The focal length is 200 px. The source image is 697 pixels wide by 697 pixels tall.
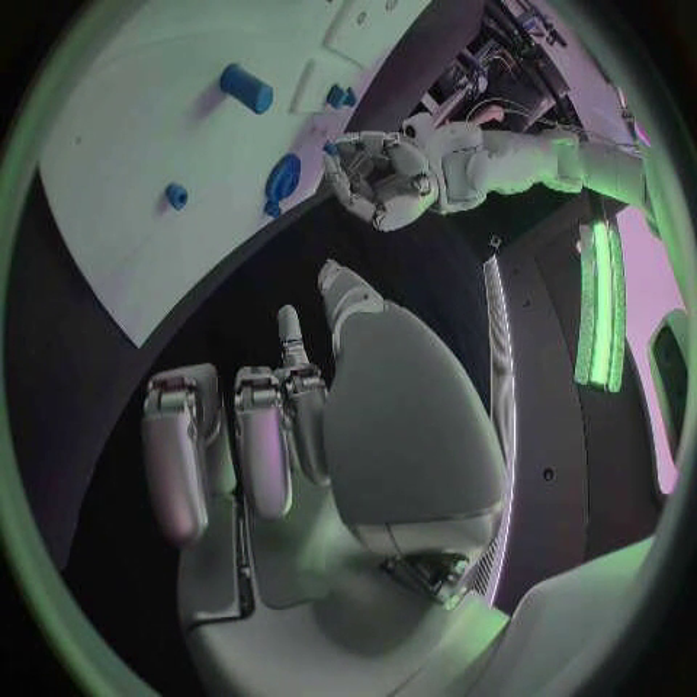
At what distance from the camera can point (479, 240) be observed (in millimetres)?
2084

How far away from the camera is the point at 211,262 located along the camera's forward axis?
8.65 inches

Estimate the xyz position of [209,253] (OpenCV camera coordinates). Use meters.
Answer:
(-0.167, -0.096, 0.204)

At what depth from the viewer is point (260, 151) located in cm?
16.1

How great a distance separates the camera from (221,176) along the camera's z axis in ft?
0.46

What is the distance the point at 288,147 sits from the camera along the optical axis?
0.637 ft

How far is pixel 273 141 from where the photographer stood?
165 mm

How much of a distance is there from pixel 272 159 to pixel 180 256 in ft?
0.46

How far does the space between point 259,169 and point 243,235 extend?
0.09m

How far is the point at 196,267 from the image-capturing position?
0.643ft

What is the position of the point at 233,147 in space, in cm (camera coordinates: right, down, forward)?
(-9.8, -14.4, 12.4)

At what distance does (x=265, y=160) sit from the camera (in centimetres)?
17.8

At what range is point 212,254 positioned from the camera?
0.21 metres

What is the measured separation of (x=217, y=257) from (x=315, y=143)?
0.20 meters

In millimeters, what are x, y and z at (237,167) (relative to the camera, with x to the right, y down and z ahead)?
(-106, -145, 149)
